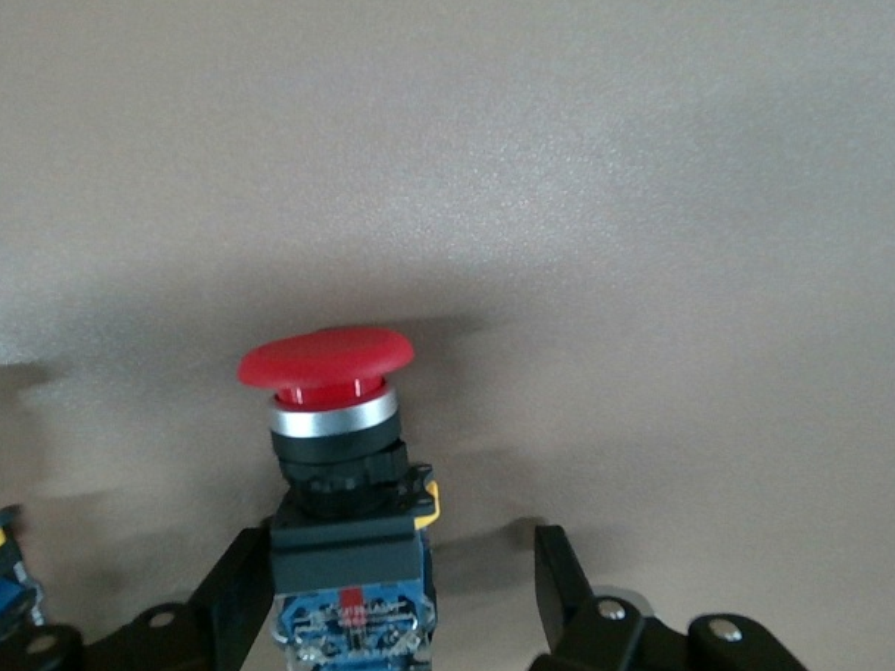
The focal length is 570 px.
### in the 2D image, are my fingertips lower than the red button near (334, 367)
Yes.

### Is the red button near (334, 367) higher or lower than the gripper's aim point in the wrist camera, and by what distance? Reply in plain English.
5.8 centimeters up.

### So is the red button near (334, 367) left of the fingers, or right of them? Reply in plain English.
Hmm, left.

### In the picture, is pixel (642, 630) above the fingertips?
No.

